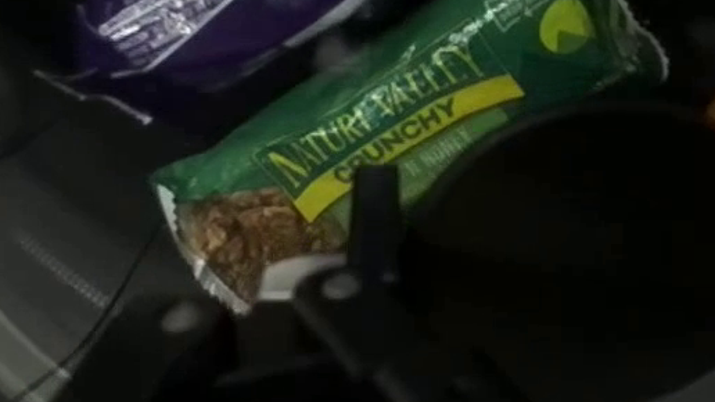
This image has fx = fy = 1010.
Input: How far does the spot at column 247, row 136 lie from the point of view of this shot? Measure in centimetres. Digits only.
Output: 25.8
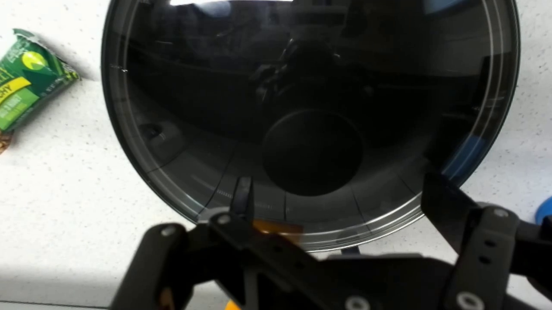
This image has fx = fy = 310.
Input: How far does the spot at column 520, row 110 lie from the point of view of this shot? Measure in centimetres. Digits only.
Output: 28.9
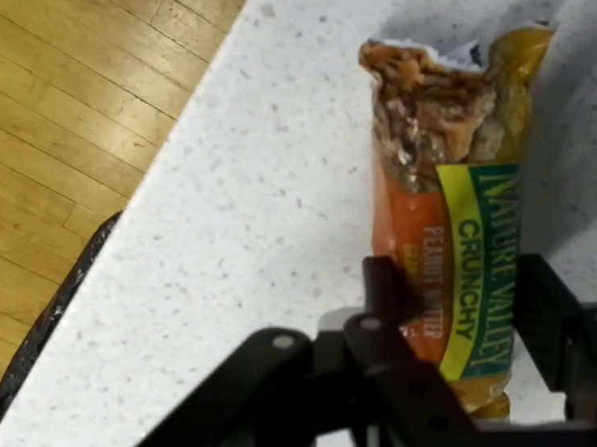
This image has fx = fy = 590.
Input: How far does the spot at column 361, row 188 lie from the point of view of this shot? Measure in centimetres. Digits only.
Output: 17.7
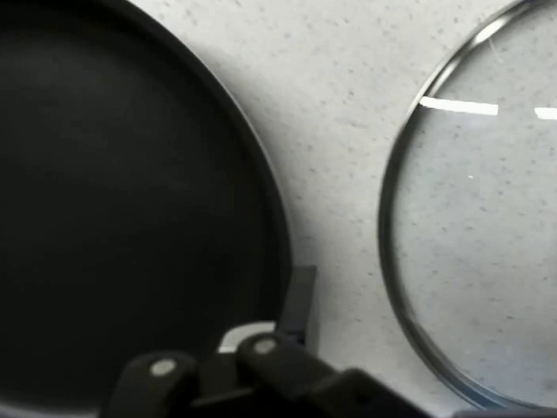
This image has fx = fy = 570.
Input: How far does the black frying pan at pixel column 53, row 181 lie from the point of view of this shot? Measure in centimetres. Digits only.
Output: 33.6
